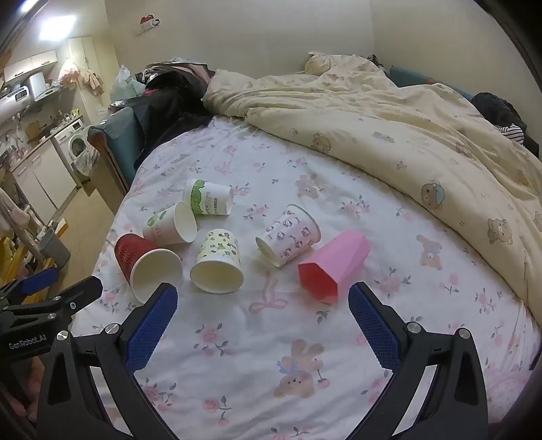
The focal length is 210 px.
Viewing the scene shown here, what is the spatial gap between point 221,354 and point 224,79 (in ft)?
4.057

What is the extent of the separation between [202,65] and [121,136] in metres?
0.879

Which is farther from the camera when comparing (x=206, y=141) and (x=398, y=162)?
(x=206, y=141)

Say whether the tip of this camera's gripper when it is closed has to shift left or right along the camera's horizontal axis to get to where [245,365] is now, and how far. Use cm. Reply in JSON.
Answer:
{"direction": "left", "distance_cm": 2.1}

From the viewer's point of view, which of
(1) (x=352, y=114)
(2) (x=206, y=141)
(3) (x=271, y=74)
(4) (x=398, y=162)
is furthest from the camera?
(3) (x=271, y=74)

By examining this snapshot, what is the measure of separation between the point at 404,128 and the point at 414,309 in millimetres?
475

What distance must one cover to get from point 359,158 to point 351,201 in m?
0.111

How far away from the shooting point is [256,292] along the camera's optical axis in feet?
0.888

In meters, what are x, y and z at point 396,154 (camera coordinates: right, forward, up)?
(0.262, 0.330, 0.138)

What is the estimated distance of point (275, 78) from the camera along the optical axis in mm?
1049

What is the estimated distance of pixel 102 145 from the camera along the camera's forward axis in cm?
42.1

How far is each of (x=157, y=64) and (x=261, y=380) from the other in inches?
63.18

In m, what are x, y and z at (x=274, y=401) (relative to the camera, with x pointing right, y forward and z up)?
(0.013, 0.164, -0.190)

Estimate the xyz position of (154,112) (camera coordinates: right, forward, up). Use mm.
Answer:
(-406, 628, 428)

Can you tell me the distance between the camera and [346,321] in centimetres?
22.4

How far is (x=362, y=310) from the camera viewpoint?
0.291ft

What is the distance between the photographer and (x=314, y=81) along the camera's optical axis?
88.0 cm

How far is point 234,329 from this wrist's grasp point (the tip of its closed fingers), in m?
0.148

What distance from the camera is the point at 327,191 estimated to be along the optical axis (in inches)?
15.32

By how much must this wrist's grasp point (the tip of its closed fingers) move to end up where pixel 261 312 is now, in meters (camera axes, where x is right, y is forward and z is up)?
(-0.003, 0.121, -0.075)

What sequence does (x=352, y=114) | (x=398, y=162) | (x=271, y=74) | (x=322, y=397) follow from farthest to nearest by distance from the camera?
(x=271, y=74) → (x=352, y=114) → (x=398, y=162) → (x=322, y=397)

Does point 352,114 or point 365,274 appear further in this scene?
point 352,114

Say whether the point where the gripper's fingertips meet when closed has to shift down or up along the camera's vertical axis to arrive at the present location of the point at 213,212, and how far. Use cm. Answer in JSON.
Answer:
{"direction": "up", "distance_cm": 5.9}

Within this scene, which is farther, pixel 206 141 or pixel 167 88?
pixel 167 88

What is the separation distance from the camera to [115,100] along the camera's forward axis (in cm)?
80.4

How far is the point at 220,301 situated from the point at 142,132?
24.28 inches

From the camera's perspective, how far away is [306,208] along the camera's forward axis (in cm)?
37.4
